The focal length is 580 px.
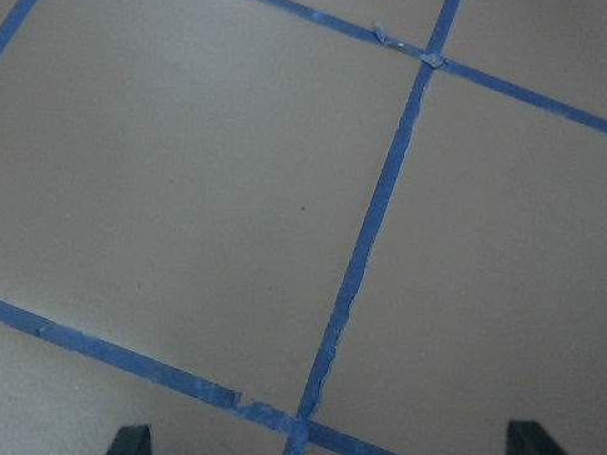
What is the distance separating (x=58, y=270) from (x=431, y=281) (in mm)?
202

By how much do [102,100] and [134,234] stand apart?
0.086 metres

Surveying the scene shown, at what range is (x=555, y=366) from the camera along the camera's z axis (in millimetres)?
320

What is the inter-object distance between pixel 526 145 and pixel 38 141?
0.291 metres

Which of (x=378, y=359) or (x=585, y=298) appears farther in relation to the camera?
(x=585, y=298)

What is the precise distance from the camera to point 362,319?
0.314 m

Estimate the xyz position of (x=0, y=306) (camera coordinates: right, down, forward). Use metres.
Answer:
(-0.154, 0.041, 0.290)

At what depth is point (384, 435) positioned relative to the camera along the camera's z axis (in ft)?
0.968

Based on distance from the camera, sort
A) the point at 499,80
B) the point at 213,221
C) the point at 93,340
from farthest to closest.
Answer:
1. the point at 499,80
2. the point at 213,221
3. the point at 93,340

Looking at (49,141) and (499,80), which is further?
(499,80)

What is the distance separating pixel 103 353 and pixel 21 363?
39mm

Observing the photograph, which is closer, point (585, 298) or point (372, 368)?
point (372, 368)

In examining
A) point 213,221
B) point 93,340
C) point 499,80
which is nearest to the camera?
point 93,340

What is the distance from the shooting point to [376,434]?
0.967 feet

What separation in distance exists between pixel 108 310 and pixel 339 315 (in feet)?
0.399

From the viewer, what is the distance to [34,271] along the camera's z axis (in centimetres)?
29.9

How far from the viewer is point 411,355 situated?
311mm

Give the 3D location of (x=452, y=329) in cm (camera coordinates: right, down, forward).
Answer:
(8.1, 5.5, 31.9)

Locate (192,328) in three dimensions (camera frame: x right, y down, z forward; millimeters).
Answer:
(-58, 52, 300)

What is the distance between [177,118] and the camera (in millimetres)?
340

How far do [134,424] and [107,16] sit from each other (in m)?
0.244

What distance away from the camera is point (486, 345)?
318mm

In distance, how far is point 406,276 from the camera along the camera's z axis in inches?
12.81
